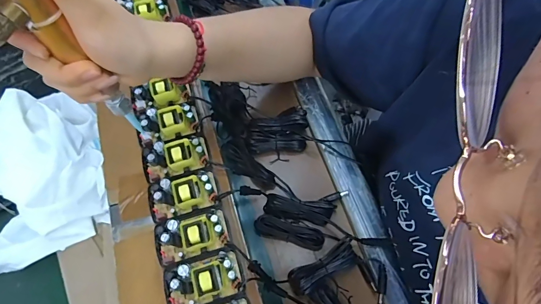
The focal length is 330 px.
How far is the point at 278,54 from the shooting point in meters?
0.36

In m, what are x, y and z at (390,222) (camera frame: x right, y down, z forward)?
(0.125, 0.073, 0.345)

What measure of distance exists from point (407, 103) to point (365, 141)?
0.907 ft

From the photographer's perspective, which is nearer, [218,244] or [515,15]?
[515,15]

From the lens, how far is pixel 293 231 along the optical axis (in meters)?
0.36

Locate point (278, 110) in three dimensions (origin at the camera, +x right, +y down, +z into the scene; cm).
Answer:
(1.1, -5.6, 45.1)

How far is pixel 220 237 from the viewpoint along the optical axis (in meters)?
0.31

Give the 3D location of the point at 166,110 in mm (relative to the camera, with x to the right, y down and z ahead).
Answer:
(-112, -44, 357)

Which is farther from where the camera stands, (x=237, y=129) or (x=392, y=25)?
(x=237, y=129)

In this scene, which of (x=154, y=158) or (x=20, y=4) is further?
(x=154, y=158)

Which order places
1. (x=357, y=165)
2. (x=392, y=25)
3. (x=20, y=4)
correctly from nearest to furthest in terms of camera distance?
(x=20, y=4) → (x=392, y=25) → (x=357, y=165)

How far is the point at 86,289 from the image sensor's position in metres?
0.35

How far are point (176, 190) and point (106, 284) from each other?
141mm

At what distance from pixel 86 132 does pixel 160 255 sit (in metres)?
0.19

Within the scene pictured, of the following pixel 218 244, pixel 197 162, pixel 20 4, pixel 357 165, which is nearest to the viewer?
pixel 20 4

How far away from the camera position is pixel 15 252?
1.104 feet

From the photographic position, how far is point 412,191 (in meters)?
0.31

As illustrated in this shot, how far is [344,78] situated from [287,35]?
7.7 cm

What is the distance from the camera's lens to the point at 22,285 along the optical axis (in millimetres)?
353

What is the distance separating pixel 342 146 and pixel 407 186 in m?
0.11

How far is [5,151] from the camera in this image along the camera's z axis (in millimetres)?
370

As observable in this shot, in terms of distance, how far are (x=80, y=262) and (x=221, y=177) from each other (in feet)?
0.58

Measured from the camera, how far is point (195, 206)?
1.079 ft
